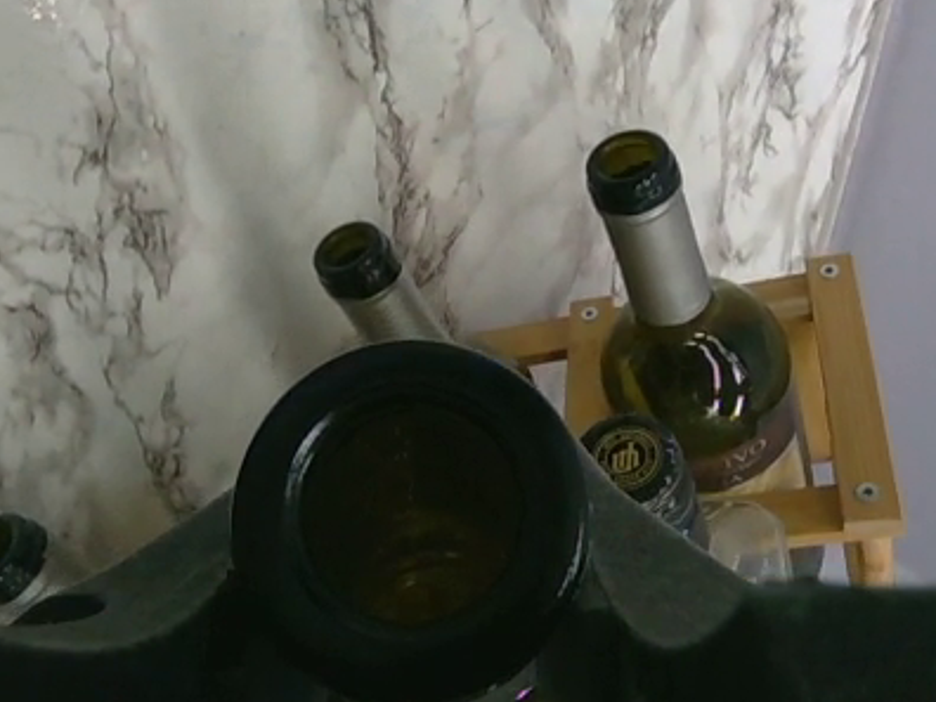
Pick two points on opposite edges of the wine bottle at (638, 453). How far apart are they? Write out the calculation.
Real size ≈ 3.9 cm
Edges: (603, 418), (703, 519)
Size in pixels = √((703 − 603)² + (519 − 418)²) = 142 px
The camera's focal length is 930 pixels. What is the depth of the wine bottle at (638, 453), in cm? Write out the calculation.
Distance from the camera = focal length × real size / size in pixels = 930 × 3.9 / 142 = 25.5 cm
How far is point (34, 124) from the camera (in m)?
0.321
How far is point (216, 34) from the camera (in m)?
0.348
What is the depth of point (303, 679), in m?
0.088
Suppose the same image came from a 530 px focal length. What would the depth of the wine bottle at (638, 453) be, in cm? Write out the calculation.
Distance from the camera = focal length × real size / size in pixels = 530 × 3.9 / 142 = 14.6 cm
